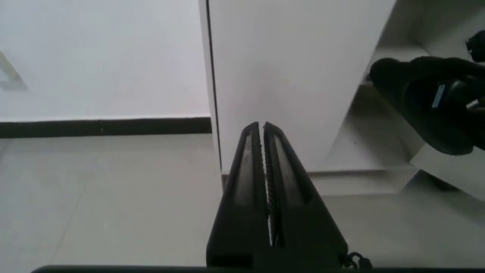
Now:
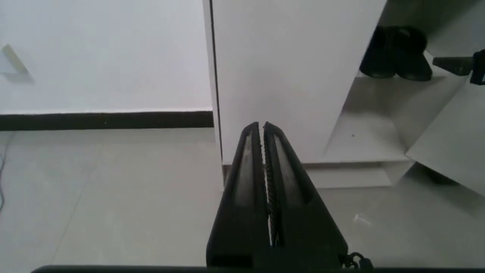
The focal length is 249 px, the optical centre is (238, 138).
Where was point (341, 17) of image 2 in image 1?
[345, 26]
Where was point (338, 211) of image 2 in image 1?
[340, 220]
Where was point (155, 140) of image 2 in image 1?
[153, 147]
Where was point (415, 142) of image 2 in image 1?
[420, 151]
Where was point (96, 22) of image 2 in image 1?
[91, 28]
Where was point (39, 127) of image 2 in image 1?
[34, 134]
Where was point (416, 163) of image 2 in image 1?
[420, 171]
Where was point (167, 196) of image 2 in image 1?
[165, 205]
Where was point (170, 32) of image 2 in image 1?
[167, 38]
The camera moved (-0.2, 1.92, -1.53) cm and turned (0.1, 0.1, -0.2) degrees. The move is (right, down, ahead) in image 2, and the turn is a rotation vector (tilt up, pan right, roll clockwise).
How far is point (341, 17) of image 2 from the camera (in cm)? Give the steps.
In image 1: (345, 26)
Lens distortion: small
Corrected for the turn = (345, 26) rotated by (-0.1, -0.1, 0.2) degrees = (345, 27)
Parallax in y = 27 - 17 = 10 px
Pixels from centre = 27 - 138 = -111 px
Depth = (focal length * move down - pixels from centre * move ahead) / parallax = (249 * 1.92 - (-111) * (-1.53)) / 10 = (478.08 - 169.83) / 10 = 308.25 / 10 = 30.8 cm
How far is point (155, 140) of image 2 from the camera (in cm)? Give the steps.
In image 1: (153, 147)
Lens distortion: small
Corrected for the turn = (153, 147) rotated by (-0.1, -0.1, 0.2) degrees = (152, 147)
Parallax in y = 147 - 140 = 7 px, too small to triangulate
Depth by eye ≈ 67.6 cm
